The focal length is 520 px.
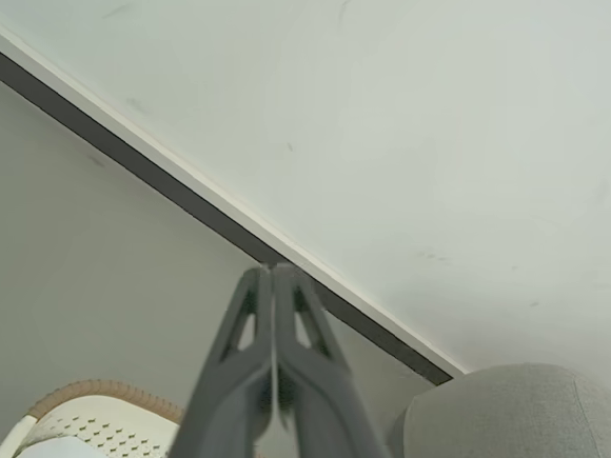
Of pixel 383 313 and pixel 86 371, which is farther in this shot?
pixel 383 313

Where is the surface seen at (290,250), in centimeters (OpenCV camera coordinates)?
(-2.5, 3.4, 82.8)

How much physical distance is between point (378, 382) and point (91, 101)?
64.9cm

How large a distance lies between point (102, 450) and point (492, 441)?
427 millimetres

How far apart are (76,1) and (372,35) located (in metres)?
0.367

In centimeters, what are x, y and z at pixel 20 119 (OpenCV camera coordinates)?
(-38.9, -15.1, 67.2)

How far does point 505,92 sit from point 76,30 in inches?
21.50

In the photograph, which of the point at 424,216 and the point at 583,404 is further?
the point at 424,216

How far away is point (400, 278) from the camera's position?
0.870 metres

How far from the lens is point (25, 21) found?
0.635 meters

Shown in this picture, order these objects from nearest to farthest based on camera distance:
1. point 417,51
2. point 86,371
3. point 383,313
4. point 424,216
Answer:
point 86,371
point 417,51
point 424,216
point 383,313

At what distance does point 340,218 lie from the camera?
2.619 feet

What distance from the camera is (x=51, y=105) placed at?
69.9cm

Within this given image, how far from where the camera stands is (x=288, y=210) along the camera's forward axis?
0.795m

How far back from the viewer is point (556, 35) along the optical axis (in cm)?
61.1

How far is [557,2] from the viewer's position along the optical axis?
589 mm

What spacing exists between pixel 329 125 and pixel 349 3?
0.158m

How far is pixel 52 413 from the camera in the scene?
35.8cm

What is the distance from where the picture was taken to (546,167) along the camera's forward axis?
71.9 centimetres

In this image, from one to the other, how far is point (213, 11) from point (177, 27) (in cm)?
5.2

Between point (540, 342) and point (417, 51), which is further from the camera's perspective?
point (540, 342)

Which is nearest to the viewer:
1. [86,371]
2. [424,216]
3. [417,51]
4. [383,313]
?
[86,371]

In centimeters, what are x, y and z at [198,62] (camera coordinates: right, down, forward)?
(-13.8, -21.5, 65.8)
